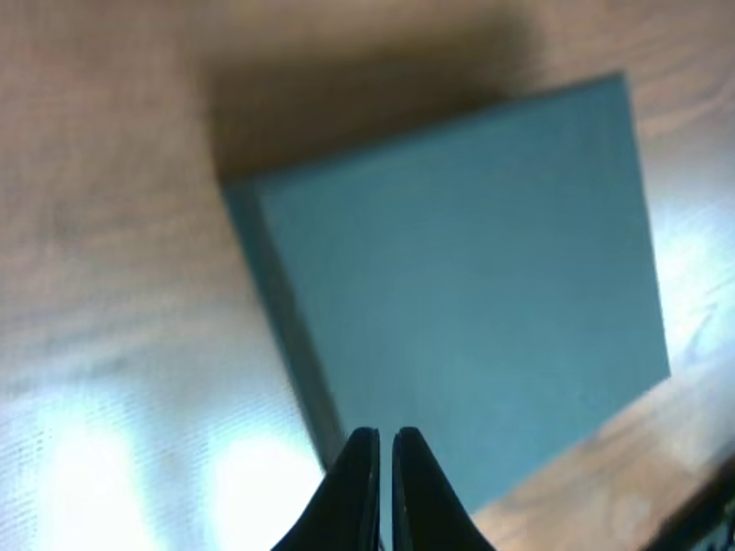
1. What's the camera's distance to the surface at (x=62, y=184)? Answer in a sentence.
From the lens, the surface at (x=62, y=184) is about 225 millimeters away.
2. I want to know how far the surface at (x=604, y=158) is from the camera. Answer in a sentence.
The camera sees the surface at (x=604, y=158) at a depth of 250 millimeters.
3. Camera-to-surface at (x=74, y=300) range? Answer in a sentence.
The range from the camera to the surface at (x=74, y=300) is 235 millimeters.
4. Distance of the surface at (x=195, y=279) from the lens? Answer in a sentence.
The surface at (x=195, y=279) has a depth from the camera of 256 millimeters.
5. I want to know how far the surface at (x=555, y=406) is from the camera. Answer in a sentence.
The surface at (x=555, y=406) sits 257 millimeters from the camera.
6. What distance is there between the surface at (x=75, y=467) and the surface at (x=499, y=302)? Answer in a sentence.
Between the surface at (x=75, y=467) and the surface at (x=499, y=302), the distance is 221 millimeters.
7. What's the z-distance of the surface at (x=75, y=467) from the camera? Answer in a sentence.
From the lens, the surface at (x=75, y=467) is about 247 millimeters away.
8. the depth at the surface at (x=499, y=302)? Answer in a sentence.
The camera's distance to the surface at (x=499, y=302) comes out to 230 millimeters.
